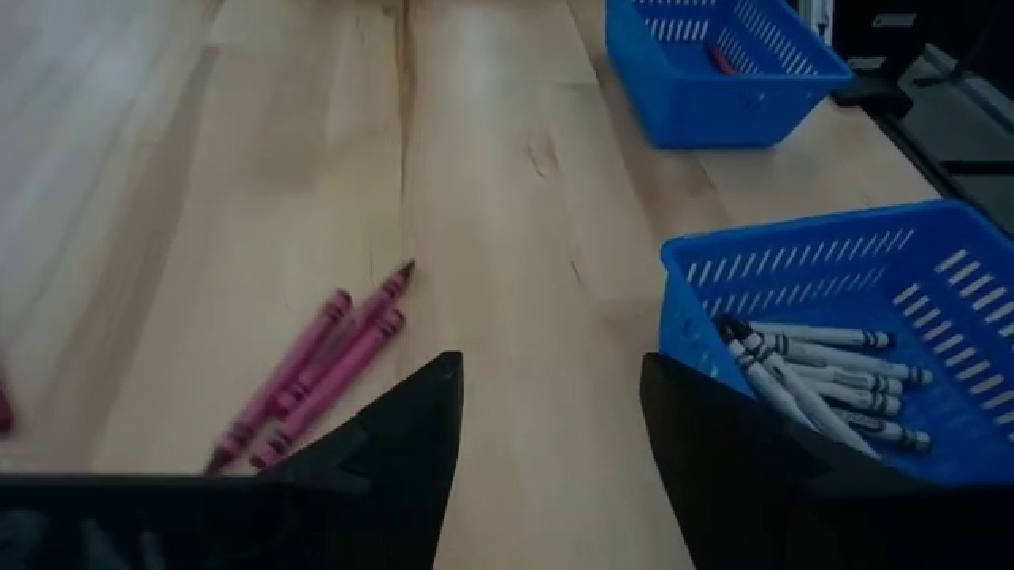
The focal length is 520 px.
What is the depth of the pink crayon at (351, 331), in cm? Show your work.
Actual size ≈ 8.9 cm
Edge pixels: (276, 413), (414, 263)
Size in the image = √((414 - 276)² + (413 - 263)²) = 204 px
Distance from the camera = focal length × actual size / size in the image = 520 × 8.9 / 204 = 22.7 cm
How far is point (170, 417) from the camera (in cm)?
19.8
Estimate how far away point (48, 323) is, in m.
0.218
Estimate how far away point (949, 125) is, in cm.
193.6
